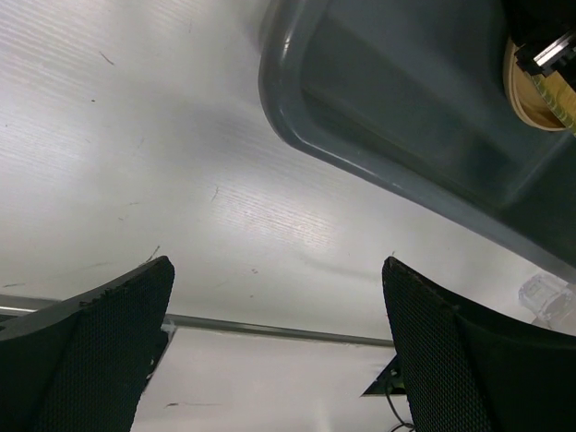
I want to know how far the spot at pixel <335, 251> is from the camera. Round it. 47 centimeters
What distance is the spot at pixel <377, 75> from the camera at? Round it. 36 centimeters
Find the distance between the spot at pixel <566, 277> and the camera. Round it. 42 centimeters
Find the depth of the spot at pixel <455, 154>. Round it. 45 centimeters
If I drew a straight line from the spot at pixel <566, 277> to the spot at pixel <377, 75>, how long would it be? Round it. 33 centimeters
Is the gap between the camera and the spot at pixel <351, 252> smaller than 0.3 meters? no
